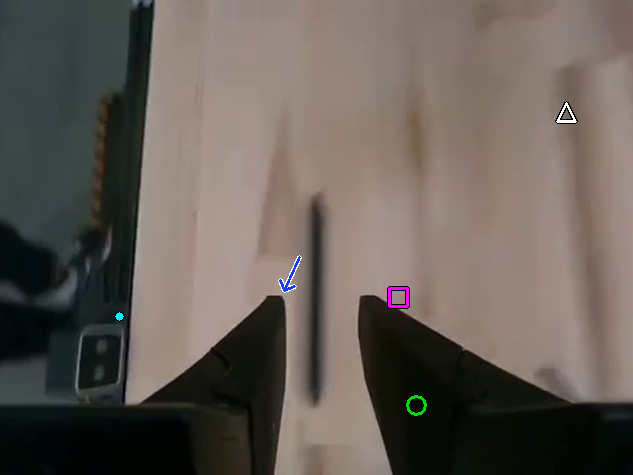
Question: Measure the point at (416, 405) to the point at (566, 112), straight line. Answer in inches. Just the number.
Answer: 12.0

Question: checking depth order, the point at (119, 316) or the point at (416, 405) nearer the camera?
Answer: point at (416, 405)

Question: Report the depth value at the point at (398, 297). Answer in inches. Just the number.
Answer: 11.8

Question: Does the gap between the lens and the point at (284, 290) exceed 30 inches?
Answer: No

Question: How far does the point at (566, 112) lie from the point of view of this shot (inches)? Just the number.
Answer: 12.1

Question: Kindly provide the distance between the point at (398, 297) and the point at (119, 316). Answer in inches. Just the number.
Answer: 8.4

